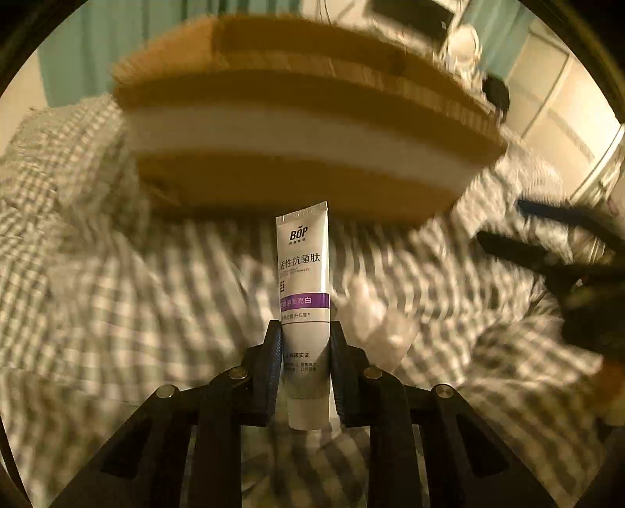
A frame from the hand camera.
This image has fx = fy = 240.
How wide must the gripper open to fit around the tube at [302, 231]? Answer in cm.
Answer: My estimate is 2.2 centimetres.
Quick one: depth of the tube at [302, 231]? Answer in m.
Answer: Close to 0.106 metres.
